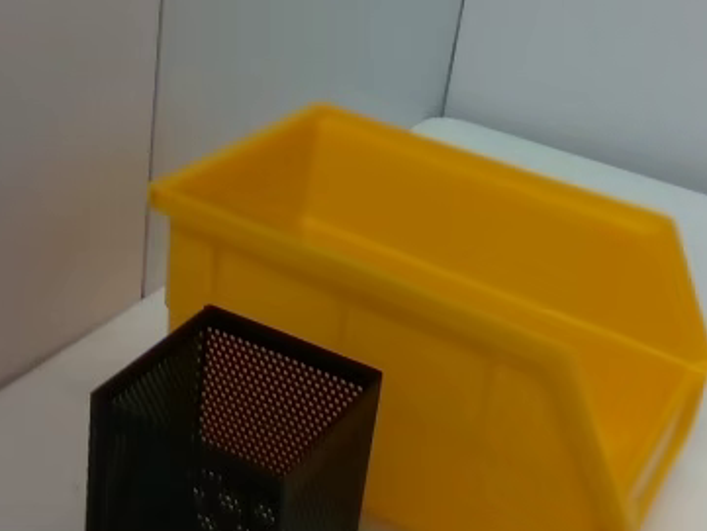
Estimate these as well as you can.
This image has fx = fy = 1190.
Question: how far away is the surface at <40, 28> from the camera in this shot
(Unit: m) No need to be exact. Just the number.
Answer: 0.49

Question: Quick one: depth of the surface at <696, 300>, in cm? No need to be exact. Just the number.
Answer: 54

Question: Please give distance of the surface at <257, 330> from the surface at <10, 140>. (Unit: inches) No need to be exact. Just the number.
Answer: 6

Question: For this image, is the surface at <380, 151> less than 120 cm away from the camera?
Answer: yes

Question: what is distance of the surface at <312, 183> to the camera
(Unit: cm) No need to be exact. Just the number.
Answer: 60

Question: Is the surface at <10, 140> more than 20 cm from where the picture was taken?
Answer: yes

